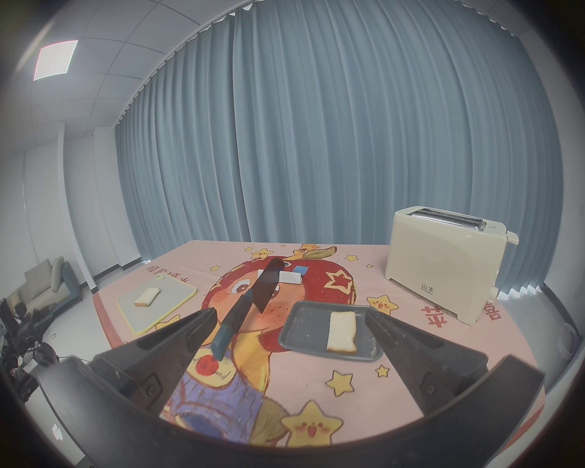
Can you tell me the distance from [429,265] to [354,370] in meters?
0.215

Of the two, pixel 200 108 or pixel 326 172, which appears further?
pixel 200 108

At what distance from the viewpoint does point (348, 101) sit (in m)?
0.738

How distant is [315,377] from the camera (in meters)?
0.161

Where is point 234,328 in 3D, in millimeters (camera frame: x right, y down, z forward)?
(-83, 133, 196)

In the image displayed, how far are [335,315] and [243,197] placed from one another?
1.064 m

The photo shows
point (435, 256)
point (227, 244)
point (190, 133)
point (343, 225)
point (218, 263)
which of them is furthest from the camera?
point (190, 133)

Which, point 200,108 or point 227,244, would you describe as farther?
point 200,108

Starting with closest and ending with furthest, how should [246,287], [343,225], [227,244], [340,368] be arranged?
[340,368] < [246,287] < [227,244] < [343,225]

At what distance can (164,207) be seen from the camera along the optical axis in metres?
1.618

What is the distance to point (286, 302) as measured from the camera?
12.29 inches

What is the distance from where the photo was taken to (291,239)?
1.211 metres

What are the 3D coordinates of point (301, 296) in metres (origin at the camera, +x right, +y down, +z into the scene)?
(0.018, 0.132, 0.325)

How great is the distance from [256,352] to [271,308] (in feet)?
0.324

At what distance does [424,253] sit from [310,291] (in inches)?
9.44

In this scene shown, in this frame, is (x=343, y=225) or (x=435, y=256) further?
(x=343, y=225)

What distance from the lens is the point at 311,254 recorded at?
1.659ft

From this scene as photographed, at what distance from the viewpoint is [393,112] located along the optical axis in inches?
26.45

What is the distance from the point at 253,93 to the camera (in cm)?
88.8

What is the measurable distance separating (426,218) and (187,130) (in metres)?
1.819

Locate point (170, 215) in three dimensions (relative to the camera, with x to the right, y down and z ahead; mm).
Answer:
(-1480, -229, 1628)

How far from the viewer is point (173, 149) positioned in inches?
50.31

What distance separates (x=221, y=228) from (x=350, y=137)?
126.3 centimetres
